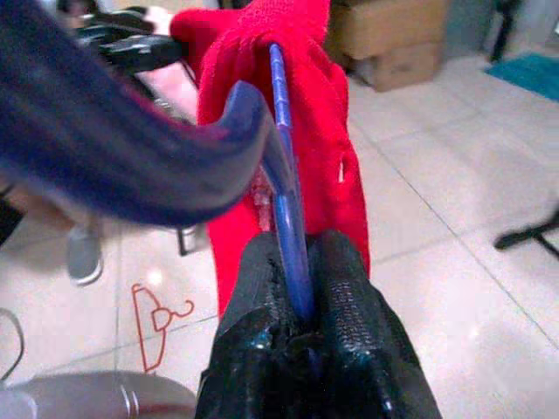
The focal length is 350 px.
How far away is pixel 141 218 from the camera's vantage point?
0.062 meters

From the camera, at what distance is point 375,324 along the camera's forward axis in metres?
0.060

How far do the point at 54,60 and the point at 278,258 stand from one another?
51mm

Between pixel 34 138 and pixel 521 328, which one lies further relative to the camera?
pixel 521 328

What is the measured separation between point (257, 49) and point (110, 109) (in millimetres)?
66

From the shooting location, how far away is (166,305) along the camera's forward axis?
1.038 meters

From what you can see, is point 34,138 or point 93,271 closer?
point 34,138

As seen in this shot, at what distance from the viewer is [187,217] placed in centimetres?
6.5

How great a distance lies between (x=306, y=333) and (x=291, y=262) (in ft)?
0.043

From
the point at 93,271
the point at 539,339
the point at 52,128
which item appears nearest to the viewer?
the point at 52,128

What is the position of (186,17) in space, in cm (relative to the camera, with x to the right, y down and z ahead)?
(-8.0, -16.3, 30.4)

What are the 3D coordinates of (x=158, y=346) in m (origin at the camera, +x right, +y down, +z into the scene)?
(-0.327, 0.382, 0.953)

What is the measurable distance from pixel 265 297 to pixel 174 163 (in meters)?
0.029

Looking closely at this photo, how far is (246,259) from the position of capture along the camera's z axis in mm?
75

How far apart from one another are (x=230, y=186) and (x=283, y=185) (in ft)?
0.034

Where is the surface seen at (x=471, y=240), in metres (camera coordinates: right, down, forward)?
(0.572, 0.104, 1.053)

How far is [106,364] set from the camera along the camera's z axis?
93.5 centimetres

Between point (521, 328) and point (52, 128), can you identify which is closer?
point (52, 128)

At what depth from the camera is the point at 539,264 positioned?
976mm

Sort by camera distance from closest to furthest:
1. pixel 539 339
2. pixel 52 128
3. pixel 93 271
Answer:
1. pixel 52 128
2. pixel 539 339
3. pixel 93 271

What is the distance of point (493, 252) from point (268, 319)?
1.140 m

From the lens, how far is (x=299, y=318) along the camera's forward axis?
0.211 ft

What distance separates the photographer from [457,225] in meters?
1.099
